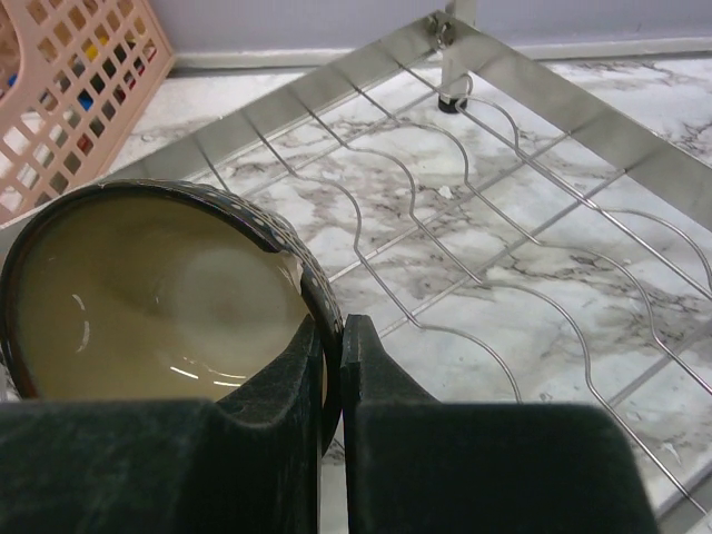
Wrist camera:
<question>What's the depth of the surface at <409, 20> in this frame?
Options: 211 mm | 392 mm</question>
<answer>392 mm</answer>
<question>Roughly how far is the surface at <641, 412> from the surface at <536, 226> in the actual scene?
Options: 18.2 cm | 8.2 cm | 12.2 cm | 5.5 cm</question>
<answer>12.2 cm</answer>
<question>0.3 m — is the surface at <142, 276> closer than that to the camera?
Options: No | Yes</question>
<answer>Yes</answer>
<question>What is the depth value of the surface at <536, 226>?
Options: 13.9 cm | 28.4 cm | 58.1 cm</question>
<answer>28.4 cm</answer>
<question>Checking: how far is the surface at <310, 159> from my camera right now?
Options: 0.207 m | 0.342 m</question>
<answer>0.342 m</answer>
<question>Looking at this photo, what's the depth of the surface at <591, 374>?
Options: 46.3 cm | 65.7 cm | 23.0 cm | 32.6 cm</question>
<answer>23.0 cm</answer>
